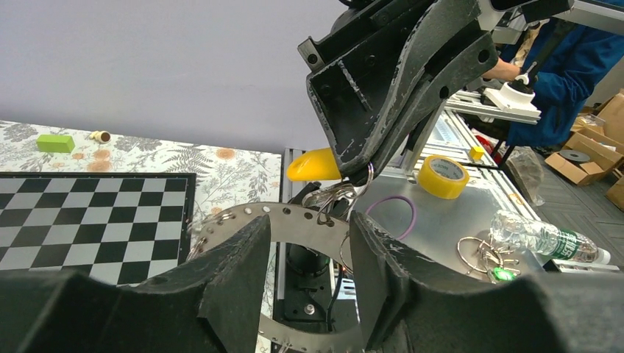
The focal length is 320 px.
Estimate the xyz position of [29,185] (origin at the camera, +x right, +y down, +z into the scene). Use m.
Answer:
(-0.459, 0.009, 0.506)

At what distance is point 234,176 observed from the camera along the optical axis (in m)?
0.646

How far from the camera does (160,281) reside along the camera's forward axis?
68 mm

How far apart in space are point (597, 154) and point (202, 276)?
354.0cm

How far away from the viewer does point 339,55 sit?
19.3 centimetres

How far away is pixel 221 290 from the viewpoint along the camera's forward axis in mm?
68

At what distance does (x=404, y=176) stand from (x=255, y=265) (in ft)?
2.252

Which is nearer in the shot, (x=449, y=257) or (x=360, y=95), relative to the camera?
(x=360, y=95)

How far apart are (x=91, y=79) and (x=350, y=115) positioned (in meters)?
0.674

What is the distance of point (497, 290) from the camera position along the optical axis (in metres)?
0.034

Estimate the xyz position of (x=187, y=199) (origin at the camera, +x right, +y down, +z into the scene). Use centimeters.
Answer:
(-21.9, 3.4, 54.8)

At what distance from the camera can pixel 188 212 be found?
1.723ft

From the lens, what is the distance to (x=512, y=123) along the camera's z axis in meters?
1.324

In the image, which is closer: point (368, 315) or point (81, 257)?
point (368, 315)

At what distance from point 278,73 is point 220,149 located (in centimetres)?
21.0

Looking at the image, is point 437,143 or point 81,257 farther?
point 437,143

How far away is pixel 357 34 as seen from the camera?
18.8 cm

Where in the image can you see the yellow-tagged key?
(313, 165)
